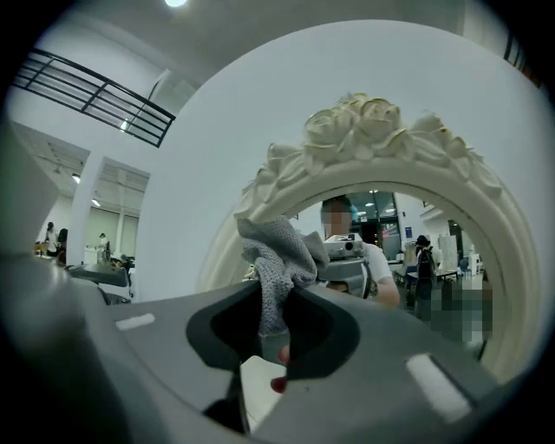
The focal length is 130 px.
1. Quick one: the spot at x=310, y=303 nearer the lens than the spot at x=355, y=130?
yes
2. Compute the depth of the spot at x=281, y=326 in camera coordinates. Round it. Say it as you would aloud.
nine centimetres
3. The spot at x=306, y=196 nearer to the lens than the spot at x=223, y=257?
yes
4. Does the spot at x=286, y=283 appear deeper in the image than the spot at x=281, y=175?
no
